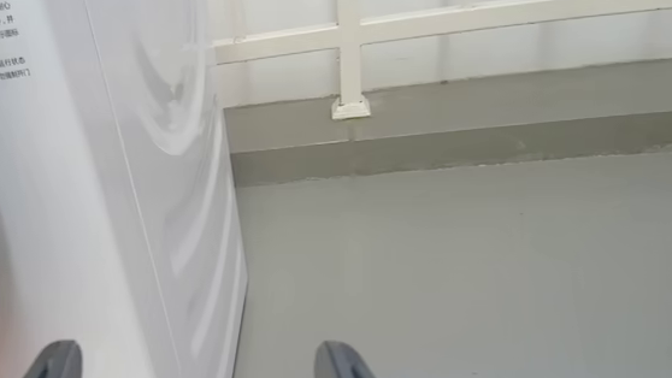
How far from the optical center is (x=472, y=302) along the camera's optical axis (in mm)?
797

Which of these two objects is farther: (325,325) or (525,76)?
(525,76)

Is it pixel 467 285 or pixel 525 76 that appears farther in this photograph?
pixel 525 76

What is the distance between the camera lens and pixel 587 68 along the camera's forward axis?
4.055 feet

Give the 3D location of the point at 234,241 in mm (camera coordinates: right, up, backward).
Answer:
(-120, -62, -704)

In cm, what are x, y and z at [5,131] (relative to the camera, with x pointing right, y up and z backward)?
(-17.5, 3.3, -29.1)

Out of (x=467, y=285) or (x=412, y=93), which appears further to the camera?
(x=412, y=93)

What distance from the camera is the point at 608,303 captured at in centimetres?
78.6

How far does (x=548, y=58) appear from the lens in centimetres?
121.5

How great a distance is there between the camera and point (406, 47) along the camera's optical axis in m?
1.18

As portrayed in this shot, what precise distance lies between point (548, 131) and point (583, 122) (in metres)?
0.05

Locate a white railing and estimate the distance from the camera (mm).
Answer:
(493, 0), 1120 mm

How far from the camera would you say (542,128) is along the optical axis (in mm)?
1071

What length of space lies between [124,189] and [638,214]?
814mm

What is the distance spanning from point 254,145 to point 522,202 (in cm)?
43.3

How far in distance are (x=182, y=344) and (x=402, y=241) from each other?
527 millimetres

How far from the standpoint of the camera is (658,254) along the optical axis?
871 mm

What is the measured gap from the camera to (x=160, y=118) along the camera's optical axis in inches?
17.05
